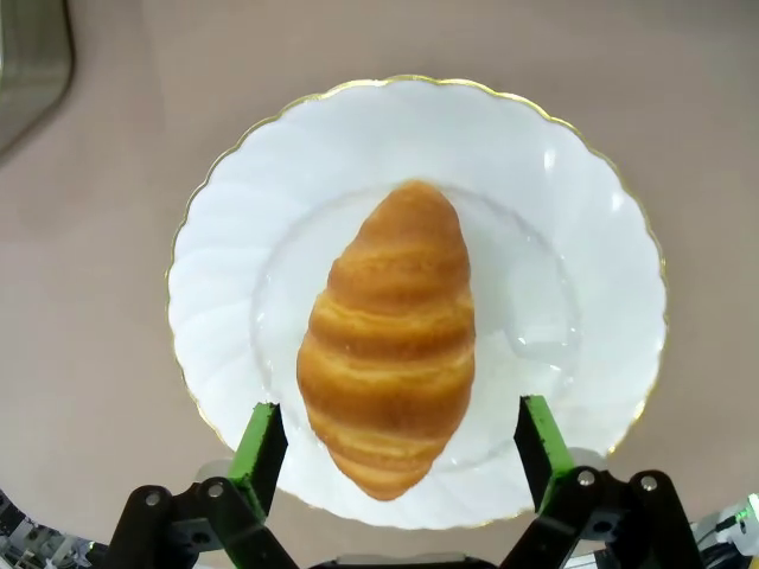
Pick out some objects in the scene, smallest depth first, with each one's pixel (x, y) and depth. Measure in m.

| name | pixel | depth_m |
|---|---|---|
| golden brown bread roll | [386, 368] | 0.142 |
| white plate | [568, 286] | 0.159 |

